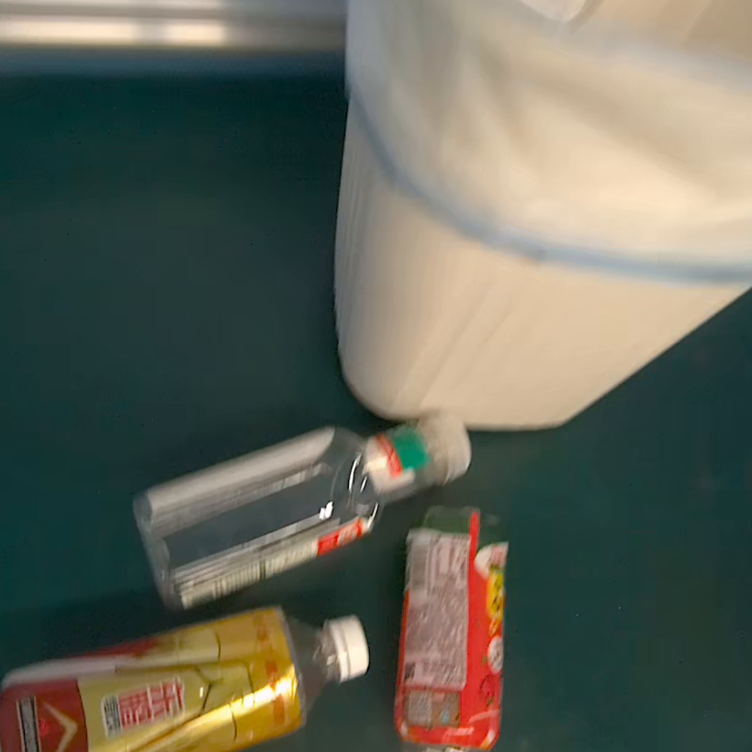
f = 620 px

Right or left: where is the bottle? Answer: left
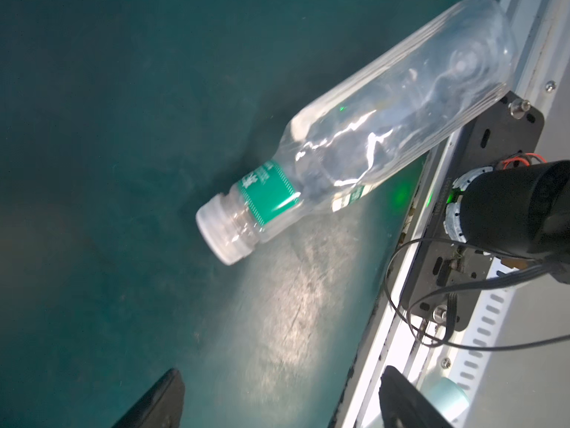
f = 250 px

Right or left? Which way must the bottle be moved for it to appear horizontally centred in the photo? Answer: left
